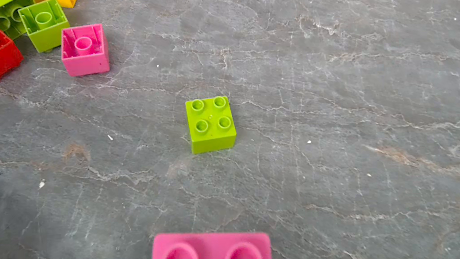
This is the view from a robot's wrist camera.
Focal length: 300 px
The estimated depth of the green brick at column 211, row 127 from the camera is 211 millimetres.
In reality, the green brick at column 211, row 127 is 31 millimetres wide.
